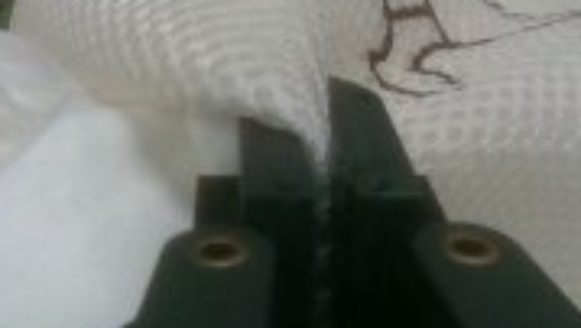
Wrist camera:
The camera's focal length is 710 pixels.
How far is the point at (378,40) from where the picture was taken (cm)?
16.1 cm

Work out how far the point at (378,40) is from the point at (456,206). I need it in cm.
4.6 cm

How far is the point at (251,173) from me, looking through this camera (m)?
0.085 m

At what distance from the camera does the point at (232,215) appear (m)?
0.088 m

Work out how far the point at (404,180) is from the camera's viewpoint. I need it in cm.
8.3 cm

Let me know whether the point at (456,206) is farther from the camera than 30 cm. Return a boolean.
false

